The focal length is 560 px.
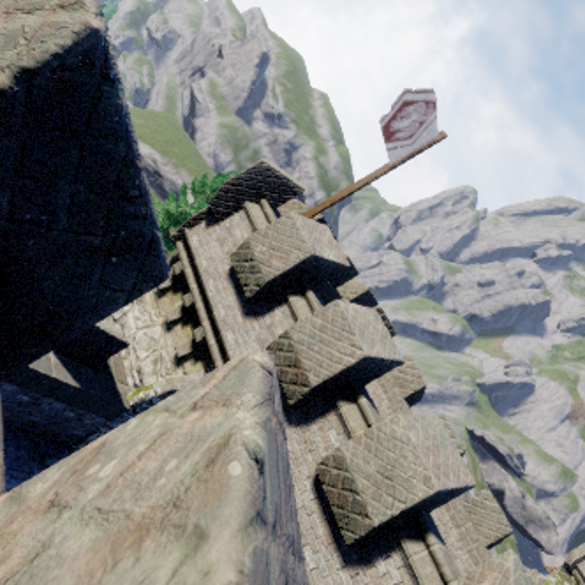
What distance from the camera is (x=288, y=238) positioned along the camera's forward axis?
1245 cm

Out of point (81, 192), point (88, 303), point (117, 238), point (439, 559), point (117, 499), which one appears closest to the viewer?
point (117, 499)

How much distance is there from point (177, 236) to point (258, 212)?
2.27 m

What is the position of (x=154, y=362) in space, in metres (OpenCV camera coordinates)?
(-3.25, 1.50, 13.70)

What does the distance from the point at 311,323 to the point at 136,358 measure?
193 inches

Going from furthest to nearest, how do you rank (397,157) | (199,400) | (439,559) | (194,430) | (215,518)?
(397,157)
(439,559)
(199,400)
(194,430)
(215,518)

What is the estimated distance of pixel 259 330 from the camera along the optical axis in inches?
488

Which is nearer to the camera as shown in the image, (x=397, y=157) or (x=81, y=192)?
(x=81, y=192)

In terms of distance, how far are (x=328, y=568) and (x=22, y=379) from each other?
6355mm

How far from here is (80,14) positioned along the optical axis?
1.66 m

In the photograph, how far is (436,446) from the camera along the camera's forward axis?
1026 centimetres

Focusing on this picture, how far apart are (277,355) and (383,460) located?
9.60ft

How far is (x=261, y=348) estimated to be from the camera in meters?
12.2

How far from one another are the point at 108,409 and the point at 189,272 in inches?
138

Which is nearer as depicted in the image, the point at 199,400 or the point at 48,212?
the point at 199,400

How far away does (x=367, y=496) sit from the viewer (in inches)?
386

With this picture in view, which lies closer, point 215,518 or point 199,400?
point 215,518

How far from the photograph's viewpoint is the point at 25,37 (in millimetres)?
1721

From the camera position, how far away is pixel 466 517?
18.8m

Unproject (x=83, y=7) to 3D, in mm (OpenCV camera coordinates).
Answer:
(-664, -907, 1675)

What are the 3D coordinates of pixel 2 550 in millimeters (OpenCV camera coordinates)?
(-549, 473, 1167)

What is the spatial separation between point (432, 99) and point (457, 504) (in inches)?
512

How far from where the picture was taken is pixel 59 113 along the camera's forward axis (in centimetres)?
179
